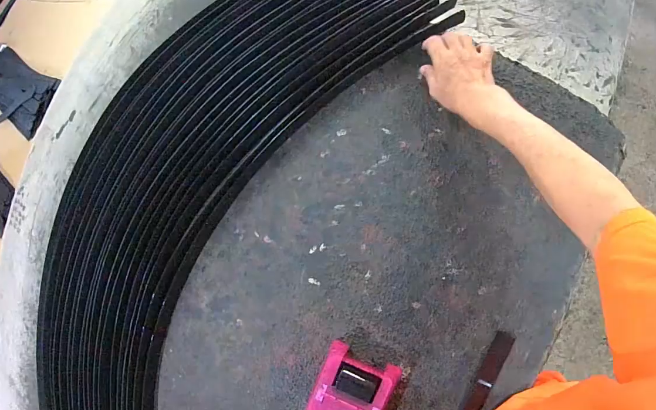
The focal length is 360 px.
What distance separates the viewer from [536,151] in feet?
1.086

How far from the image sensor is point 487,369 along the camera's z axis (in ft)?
1.345

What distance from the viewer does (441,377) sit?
420 mm

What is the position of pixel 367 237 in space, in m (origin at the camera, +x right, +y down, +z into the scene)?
(0.053, 0.043, 0.479)

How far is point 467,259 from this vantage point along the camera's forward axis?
1.472ft

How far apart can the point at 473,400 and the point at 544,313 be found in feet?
0.511

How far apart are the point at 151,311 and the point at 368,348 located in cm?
34.0

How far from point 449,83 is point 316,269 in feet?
0.986

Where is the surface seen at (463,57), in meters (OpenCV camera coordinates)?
(0.166, -0.202, 0.432)

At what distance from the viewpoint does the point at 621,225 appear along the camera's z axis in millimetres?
232

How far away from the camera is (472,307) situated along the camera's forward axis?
0.432 m

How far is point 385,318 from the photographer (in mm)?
454

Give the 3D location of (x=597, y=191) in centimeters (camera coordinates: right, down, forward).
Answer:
(24.8, -2.0, 27.0)

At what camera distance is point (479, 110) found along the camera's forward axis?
40.1 cm

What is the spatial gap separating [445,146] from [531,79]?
0.630 ft

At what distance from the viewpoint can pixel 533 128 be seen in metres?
0.342

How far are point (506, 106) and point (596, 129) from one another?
0.216 meters
